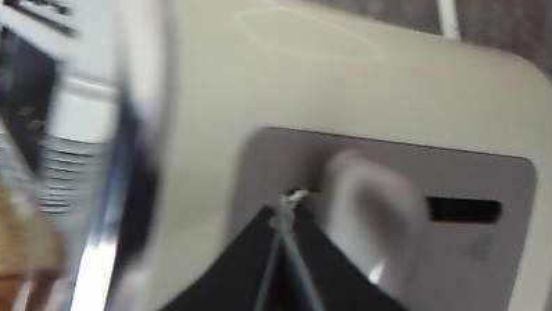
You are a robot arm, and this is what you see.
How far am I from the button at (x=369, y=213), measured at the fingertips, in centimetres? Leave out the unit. 1.8
